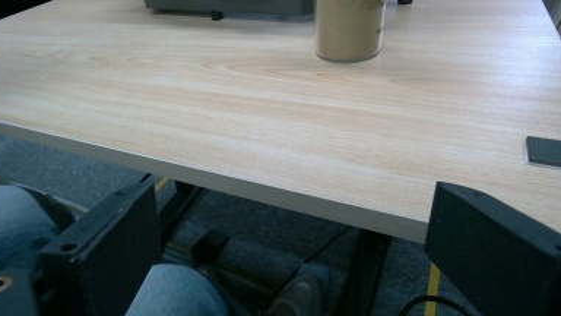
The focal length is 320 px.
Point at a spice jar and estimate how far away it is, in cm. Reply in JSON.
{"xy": [349, 18], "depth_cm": 24.9}
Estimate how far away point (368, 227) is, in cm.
15.9
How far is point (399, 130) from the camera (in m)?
0.197
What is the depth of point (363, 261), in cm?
75.2
